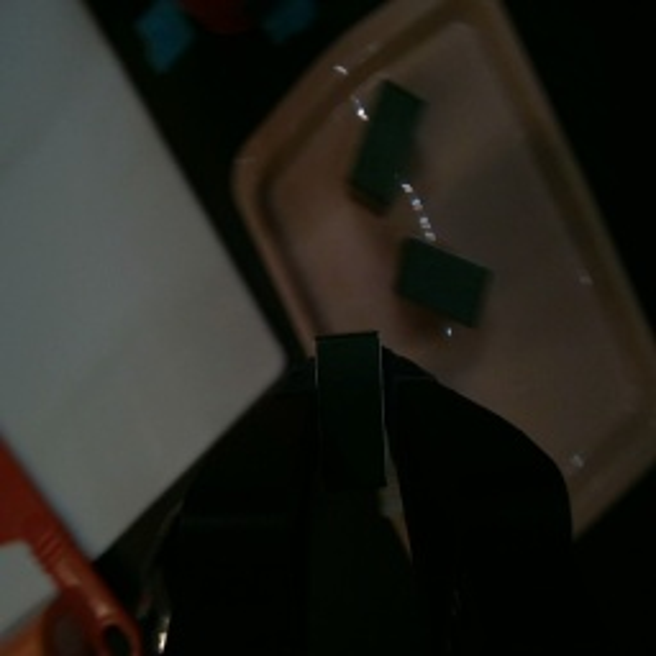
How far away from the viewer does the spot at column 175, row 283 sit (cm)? 21.4 cm
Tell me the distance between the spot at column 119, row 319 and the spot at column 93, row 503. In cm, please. 8.0 cm
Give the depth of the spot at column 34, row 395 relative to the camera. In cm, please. 22.2 cm
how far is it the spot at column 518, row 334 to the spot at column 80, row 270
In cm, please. 23.6 cm
